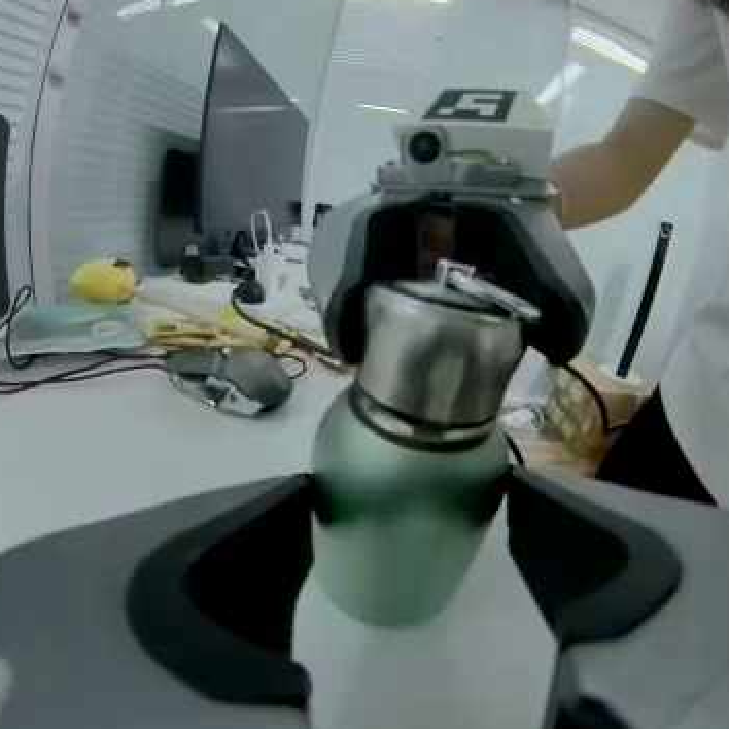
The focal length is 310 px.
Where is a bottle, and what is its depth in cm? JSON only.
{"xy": [408, 445], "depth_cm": 6.8}
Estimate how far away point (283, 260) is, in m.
0.450
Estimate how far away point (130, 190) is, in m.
0.440
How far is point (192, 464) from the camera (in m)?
0.168
